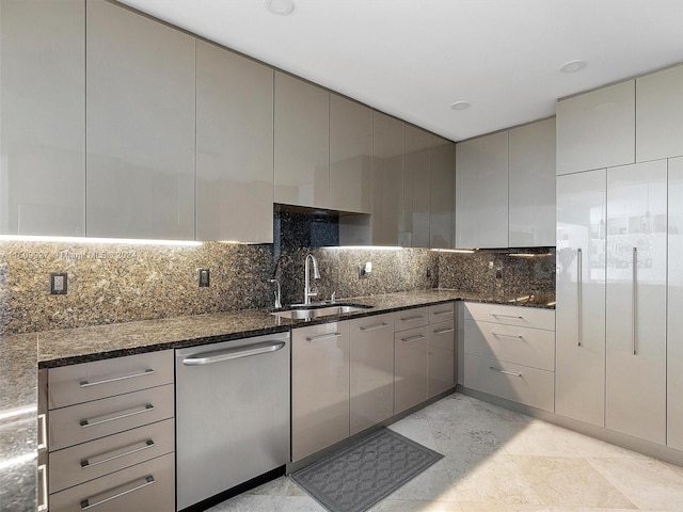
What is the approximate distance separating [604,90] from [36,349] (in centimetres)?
371

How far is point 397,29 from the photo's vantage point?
1991mm

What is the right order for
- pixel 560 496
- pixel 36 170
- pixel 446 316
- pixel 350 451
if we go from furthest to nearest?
pixel 446 316 > pixel 350 451 > pixel 560 496 > pixel 36 170

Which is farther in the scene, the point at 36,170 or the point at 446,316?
the point at 446,316

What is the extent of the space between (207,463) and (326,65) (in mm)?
2420

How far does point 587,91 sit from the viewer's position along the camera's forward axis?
2.71 m

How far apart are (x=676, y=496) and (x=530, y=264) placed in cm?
202

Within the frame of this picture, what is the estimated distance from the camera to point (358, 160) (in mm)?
2930

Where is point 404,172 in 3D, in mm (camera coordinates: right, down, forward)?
(590, -778, 3379)

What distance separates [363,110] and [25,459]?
2884 millimetres

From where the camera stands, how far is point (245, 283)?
8.54 feet

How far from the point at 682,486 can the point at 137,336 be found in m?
3.14

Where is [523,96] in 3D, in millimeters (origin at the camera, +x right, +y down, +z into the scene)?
(1414, -1239, 2826)

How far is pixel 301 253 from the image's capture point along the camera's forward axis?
297cm

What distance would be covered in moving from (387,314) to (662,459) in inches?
78.7

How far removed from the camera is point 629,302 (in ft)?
8.21

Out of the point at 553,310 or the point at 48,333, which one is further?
the point at 553,310

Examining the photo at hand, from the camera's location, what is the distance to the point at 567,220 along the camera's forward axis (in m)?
2.81

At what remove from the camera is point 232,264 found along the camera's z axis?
253 centimetres

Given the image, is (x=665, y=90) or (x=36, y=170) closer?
(x=36, y=170)

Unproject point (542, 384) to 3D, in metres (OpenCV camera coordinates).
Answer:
(1.63, 1.04, 2.95)

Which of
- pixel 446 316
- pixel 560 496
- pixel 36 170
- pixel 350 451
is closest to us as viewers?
pixel 36 170

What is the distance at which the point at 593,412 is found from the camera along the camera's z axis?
267 cm
